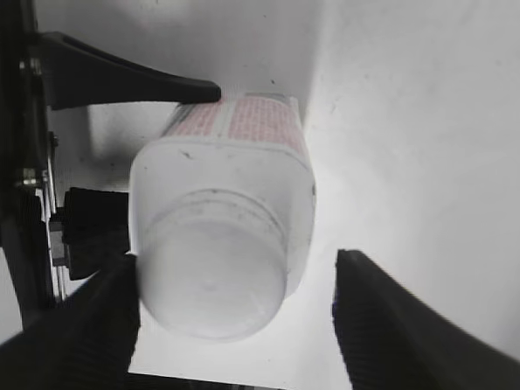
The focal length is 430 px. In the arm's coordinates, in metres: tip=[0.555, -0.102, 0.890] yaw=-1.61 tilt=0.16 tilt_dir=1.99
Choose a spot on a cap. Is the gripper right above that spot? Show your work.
Cap: at (210, 280)
Going straight down, the gripper lands at: (238, 284)
Error right in the image ≈ -0.005 m
Error up in the image ≈ 0.012 m
Image right, in the arm's axes = (cos(yaw), sin(yaw)) = (cos(-1.61), sin(-1.61)) = (-0.039, -0.999)
Image up, in the arm's axes = (-sin(yaw), cos(yaw)) = (0.999, -0.039)
Move = error right × image right + error up × image up = -0.005 × (-0.039, -0.999) + 0.012 × (0.999, -0.039) = (0.012, 0.005) m
Target = tip + move = (0.555, -0.102) + (0.012, 0.005) = (0.567, -0.097) m
Distance to move = √(0.012² + 0.005²) = 0.013 m
Lined up (within 0.02 m)? 0.013 < 0.02, so yes
